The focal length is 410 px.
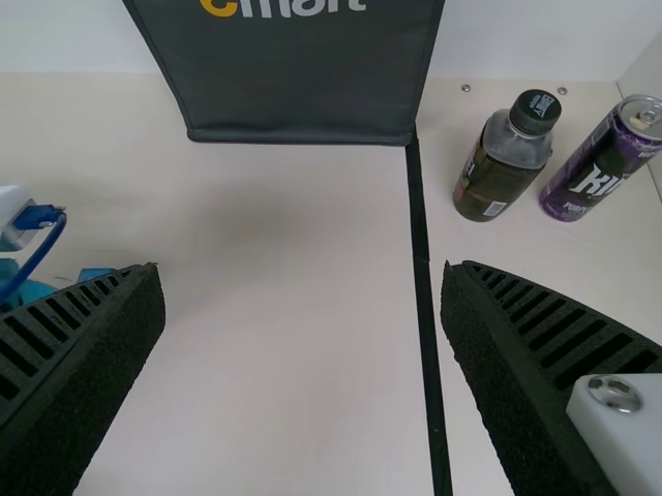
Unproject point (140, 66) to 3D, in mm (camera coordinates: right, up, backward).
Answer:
(-279, 263, -585)

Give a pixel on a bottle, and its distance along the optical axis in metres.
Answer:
(503, 160), 0.388 metres

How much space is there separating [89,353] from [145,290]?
0.087 feet

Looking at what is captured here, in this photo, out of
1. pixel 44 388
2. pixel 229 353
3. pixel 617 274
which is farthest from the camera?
pixel 617 274

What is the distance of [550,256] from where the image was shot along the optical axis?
1.565 feet

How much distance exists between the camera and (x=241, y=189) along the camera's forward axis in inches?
20.10

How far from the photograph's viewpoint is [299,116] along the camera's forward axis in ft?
1.655

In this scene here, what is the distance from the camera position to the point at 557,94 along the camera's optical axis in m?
0.586

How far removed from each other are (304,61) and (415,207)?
211 millimetres

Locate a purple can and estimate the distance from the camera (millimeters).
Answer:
(599, 171), 407 millimeters

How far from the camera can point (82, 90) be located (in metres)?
0.578

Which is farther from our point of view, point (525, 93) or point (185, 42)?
point (185, 42)

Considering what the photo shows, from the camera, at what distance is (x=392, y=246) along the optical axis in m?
0.480

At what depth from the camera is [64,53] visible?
56.5 cm

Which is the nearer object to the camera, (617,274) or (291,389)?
(291,389)

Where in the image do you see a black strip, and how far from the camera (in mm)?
(424, 300), 452 mm

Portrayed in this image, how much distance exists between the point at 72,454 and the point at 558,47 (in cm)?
67.1

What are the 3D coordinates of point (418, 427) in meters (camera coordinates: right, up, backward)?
(0.085, -0.177, -0.398)

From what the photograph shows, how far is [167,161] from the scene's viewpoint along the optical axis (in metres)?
0.528

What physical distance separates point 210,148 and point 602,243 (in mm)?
506
